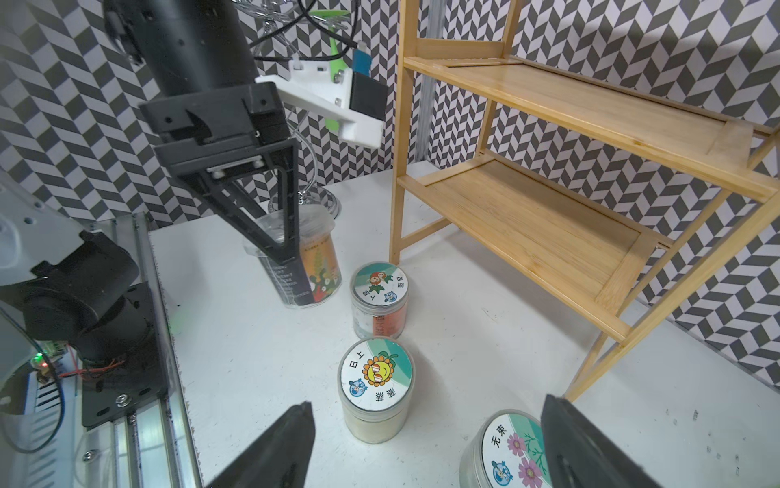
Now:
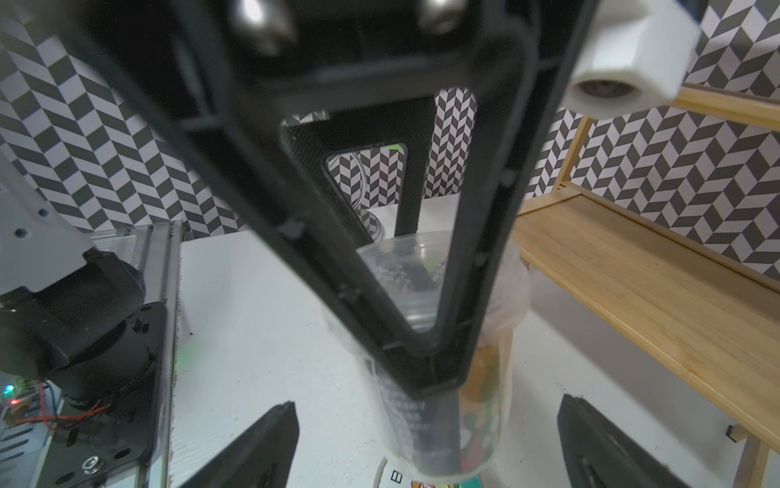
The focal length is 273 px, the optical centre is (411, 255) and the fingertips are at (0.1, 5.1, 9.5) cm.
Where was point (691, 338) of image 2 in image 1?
[542, 253]
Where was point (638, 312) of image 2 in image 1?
[511, 241]
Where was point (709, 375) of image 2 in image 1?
[543, 272]
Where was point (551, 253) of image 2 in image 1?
[458, 206]
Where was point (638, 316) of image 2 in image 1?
[510, 243]
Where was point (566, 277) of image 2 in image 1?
[464, 222]
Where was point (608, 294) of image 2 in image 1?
[493, 231]
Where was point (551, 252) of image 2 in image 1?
[458, 206]
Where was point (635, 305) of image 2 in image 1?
[511, 236]
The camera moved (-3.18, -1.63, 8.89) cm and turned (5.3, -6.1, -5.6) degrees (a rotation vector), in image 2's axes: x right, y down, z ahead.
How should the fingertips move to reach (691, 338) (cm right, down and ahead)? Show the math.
In image 1: (542, 253)
Lens distortion: small
Without the rotation = (542, 253) rotated by (-5.3, 6.1, 5.6) degrees = (579, 294)
Parallax in x = 579 - 691 = -112 px
Pixels from centre = 579 - 411 = 168 px
Depth = (focal length · move right - pixels from centre · move ahead) / parallax = (273 · (-3.18) - 168 · 8.89) / (-112) = (-868.14 - 1493.52) / (-112) = -2361.66 / (-112) = 21.1 cm
Right of the camera ≈ 21.7 cm
Down from the camera ≈ 6.0 cm
From the fingertips = (right, down, depth) - fingertips = (21.7, 6.0, 21.1) - (0.1, 5.1, 9.5) = (21.6, 0.9, 11.6) cm
Is that point where the fingertips would close? no
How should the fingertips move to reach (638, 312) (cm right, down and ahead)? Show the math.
In image 1: (511, 241)
Lens distortion: small
Without the rotation = (511, 241) rotated by (-5.3, 6.1, 5.6) degrees = (545, 278)
Parallax in x = 545 - 638 = -93 px
Pixels from centre = 545 - 411 = 134 px
Depth = (focal length · move right - pixels from centre · move ahead) / parallax = (273 · (-3.18) - 134 · 8.89) / (-93) = (-868.14 - 1191.26) / (-93) = -2059.4 / (-93) = 22.1 cm
Right of the camera ≈ 18.3 cm
Down from the camera ≈ 4.3 cm
From the fingertips = (right, down, depth) - fingertips = (18.3, 4.3, 22.1) - (0.1, 5.1, 9.5) = (18.2, -0.8, 12.6) cm
Is that point where the fingertips would close? no
